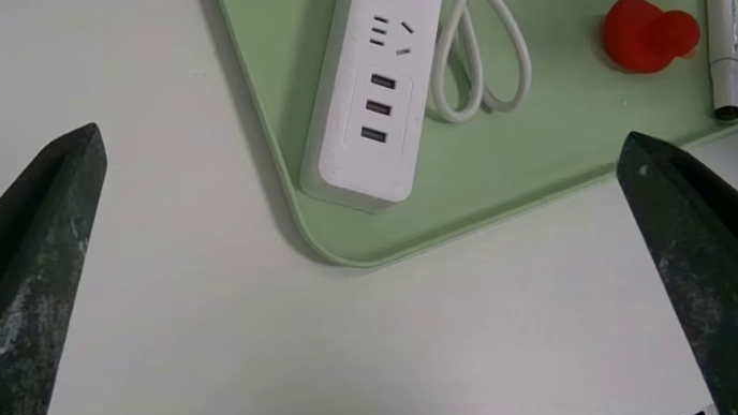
[request] Would a person carrying the power strip over to the small red rubber duck have to move it toward the right or the left side of the photo?
A) right
B) left
[reply] A)
[request] Is the small red rubber duck narrow enough to fit in a gripper that opens to 5in?
A) No
B) Yes
[reply] B)
